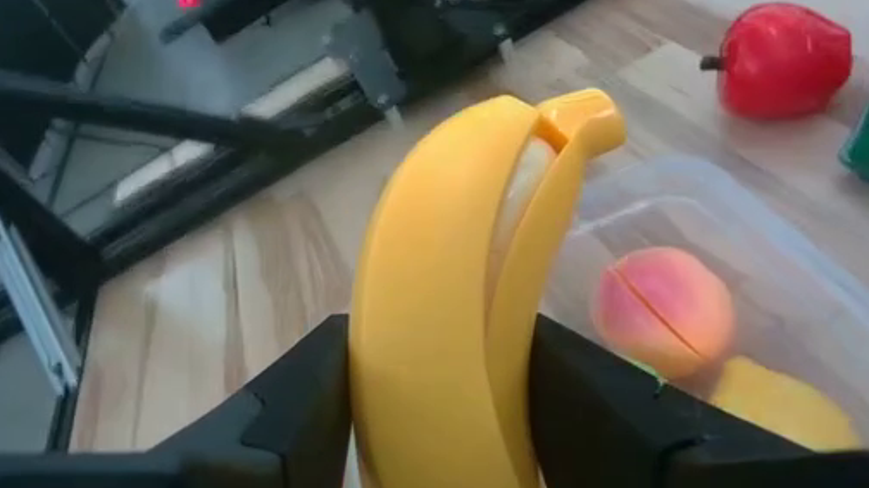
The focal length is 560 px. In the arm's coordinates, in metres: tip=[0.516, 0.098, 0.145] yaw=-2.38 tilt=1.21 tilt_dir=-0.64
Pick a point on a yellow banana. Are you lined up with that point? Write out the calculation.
Yellow banana: pixel (457, 321)
Going straight down, the gripper lands at: (435, 333)
Gap right in the picture: about 0.010 m
Gap up in the picture: about -0.017 m (measured in the arm's xy plane; from this camera angle, the point appears above the landing spot)
Picture right, in the arm's axes = (cos(yaw), sin(yaw)) = (cos(-2.38), sin(-2.38)) = (-0.724, -0.690)
Picture up, in the arm's axes = (-sin(yaw), cos(yaw)) = (0.690, -0.724)
Move = gap right * picture right + gap up * picture up = 0.010 * (-0.724, -0.690) + (-0.017) * (0.690, -0.724) = (-0.019, 0.005) m
New position = tip + move = (0.516, 0.098) + (-0.019, 0.005) = (0.497, 0.103) m
Distance to move = sqrt((-0.019)^2 + 0.005^2) = 0.01965 m
Lined up (within 0.02 m)? 0.01965 < 0.02, so yes
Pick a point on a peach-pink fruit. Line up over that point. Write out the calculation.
Peach-pink fruit: pixel (659, 312)
Going straight down, the gripper lands at: (435, 333)
Gap right in the picture: about 0.055 m
Gap up in the picture: about 0.068 m
Picture right, in the arm's axes = (cos(yaw), sin(yaw)) = (cos(-2.38), sin(-2.38)) = (-0.724, -0.690)
Picture up, in the arm's axes = (-sin(yaw), cos(yaw)) = (0.690, -0.724)
Move = gap right * picture right + gap up * picture up = 0.055 * (-0.724, -0.690) + 0.068 * (0.690, -0.724) = (0.007, -0.087) m
New position = tip + move = (0.516, 0.098) + (0.007, -0.087) = (0.523, 0.011) m
Distance to move = sqrt(0.007^2 + (-0.087)^2) = 0.087 m
Lined up before the move (within 0.02 m)? 0.087 >= 0.02, so no
